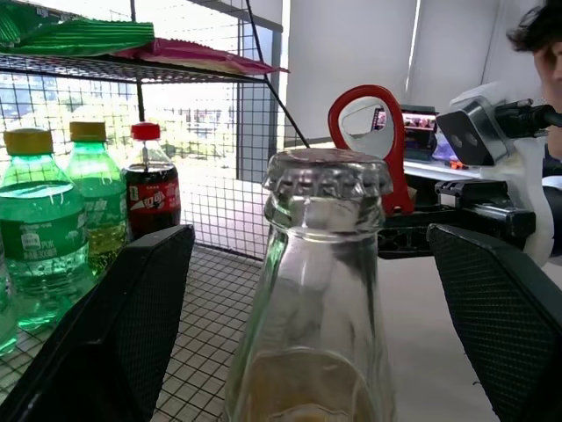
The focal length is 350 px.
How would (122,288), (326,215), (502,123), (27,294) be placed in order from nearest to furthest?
(122,288) < (326,215) < (502,123) < (27,294)

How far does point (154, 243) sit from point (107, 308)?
0.02 m

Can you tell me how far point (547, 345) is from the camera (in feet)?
0.19

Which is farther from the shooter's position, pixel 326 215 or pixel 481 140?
pixel 481 140

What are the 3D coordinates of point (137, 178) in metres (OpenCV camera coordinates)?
(-0.156, -0.037, 0.372)

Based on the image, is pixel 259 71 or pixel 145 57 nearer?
pixel 145 57

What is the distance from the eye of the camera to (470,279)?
0.260 feet

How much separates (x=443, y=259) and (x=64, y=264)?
0.28 m

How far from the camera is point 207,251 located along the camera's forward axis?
0.45 metres

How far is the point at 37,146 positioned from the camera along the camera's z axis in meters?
0.25

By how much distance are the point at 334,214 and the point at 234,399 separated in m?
0.07

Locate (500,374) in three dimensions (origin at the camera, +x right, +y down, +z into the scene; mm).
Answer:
(43, 32, 67)

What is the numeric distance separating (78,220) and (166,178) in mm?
124

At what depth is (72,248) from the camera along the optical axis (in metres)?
0.27

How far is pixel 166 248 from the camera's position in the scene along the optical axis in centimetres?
8.0

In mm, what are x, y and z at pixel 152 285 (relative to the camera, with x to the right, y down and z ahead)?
(-26, 15, 70)

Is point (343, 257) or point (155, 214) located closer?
point (343, 257)

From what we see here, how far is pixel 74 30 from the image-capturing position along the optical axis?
0.17 meters

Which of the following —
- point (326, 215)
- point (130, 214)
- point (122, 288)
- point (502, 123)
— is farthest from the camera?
point (130, 214)

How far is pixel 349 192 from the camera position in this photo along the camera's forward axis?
0.09m

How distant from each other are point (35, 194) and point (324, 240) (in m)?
0.25

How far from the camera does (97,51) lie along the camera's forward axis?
0.598 feet
